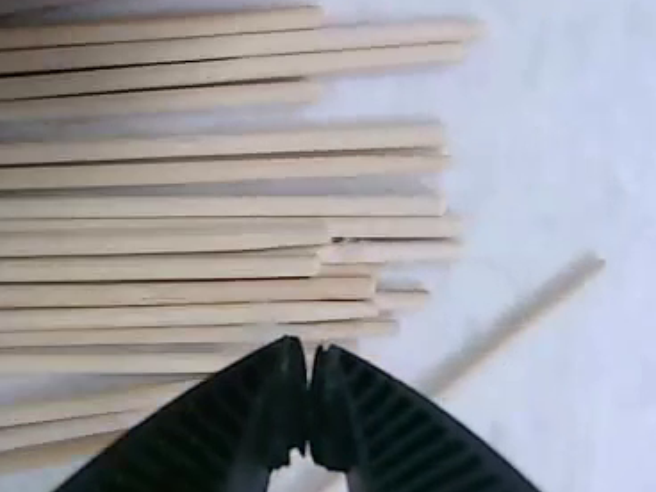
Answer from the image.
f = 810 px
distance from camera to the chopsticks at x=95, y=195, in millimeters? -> approximately 228 mm
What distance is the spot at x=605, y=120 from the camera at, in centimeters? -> approximately 23.1 cm
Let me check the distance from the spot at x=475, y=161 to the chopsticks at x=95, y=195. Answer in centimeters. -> approximately 10.8 cm
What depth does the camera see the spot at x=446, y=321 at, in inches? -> approximately 9.5 in
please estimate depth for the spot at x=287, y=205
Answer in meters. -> approximately 0.228 m
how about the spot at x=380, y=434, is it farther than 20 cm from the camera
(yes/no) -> no
